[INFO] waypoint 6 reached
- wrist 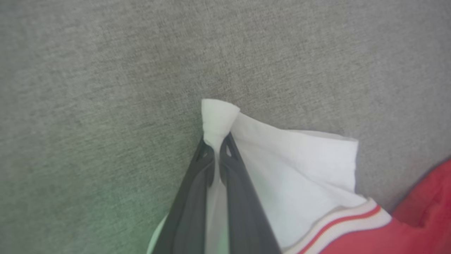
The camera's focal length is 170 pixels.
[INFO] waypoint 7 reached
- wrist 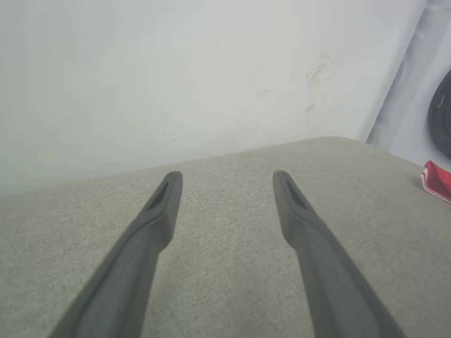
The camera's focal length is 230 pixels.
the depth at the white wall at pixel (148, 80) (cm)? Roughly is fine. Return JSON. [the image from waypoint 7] {"answer_cm": 41}
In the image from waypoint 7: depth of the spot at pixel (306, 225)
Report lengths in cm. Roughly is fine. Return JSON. {"answer_cm": 8}
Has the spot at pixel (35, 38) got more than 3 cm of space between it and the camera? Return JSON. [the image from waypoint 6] {"answer": true}
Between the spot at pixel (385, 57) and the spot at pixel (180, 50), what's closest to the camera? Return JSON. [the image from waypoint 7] {"answer": "spot at pixel (180, 50)"}
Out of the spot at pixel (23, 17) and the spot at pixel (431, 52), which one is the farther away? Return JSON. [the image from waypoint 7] {"answer": "spot at pixel (431, 52)"}
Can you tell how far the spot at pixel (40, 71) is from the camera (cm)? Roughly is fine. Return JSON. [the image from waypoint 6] {"answer_cm": 8}
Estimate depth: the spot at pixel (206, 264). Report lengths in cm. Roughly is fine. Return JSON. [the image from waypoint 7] {"answer_cm": 18}
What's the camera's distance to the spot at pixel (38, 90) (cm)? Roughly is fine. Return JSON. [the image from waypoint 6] {"answer_cm": 8}
